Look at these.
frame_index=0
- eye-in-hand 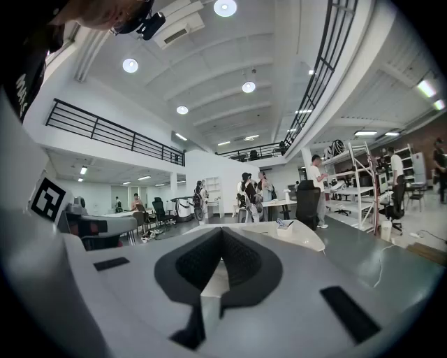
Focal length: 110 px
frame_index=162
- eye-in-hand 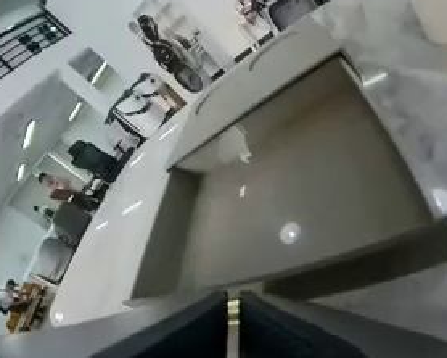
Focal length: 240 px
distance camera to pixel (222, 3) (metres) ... 3.25
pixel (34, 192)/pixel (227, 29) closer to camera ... pixel (227, 29)
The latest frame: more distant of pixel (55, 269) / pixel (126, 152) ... pixel (126, 152)
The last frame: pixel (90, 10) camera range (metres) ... 3.55
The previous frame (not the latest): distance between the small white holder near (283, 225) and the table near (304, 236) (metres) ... 0.18
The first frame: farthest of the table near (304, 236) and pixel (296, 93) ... pixel (296, 93)
